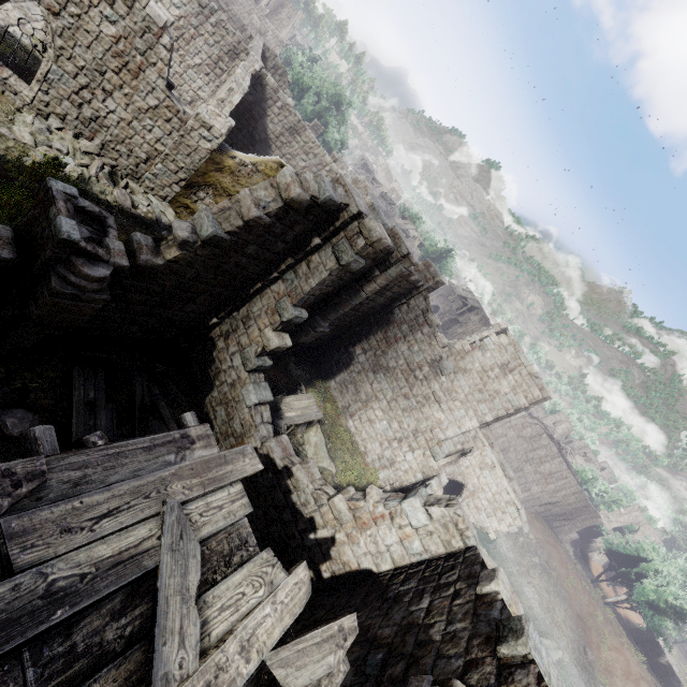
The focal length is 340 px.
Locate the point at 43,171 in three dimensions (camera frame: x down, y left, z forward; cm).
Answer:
(-575, 1001, 1146)

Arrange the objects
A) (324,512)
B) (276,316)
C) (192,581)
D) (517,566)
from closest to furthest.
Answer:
(192,581) < (324,512) < (276,316) < (517,566)

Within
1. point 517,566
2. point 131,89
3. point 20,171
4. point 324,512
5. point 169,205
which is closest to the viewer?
point 324,512

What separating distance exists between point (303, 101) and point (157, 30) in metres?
47.3

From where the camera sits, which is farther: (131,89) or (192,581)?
(131,89)

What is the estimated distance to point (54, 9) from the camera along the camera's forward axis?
11.4 meters

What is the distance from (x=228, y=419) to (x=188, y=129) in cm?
1171

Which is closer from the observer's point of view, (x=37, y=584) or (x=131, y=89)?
(x=37, y=584)

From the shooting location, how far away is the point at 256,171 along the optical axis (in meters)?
15.6

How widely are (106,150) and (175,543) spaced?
56.5ft

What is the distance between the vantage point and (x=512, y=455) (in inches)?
1757

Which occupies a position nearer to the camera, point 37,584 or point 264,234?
point 37,584

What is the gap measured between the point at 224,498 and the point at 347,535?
6431 mm

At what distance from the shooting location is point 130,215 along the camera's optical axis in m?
14.6

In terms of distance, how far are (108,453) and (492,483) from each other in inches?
864

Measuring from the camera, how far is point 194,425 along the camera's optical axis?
407 centimetres

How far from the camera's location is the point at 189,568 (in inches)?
120

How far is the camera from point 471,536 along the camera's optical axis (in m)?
7.76

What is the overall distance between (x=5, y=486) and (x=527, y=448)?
50.5 metres

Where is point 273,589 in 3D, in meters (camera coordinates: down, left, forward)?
(2.62, 0.75, 3.66)

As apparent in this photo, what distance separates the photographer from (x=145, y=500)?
3143 mm

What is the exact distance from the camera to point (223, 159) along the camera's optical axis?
15.0m

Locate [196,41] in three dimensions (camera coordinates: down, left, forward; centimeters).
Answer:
(-1706, 827, 1939)
